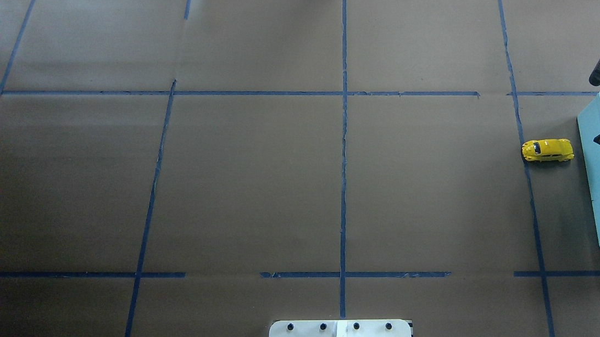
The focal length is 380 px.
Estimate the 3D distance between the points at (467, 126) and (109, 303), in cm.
81.3
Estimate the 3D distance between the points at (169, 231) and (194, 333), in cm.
20.3
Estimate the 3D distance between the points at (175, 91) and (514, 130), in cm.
78.2
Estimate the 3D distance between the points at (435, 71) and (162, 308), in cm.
76.7
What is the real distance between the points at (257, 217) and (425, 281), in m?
0.361
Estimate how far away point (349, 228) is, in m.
0.789
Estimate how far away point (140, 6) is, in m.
0.980
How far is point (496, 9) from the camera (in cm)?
98.5
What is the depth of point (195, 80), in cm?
90.3
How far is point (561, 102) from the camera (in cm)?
89.4
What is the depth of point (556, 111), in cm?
89.1
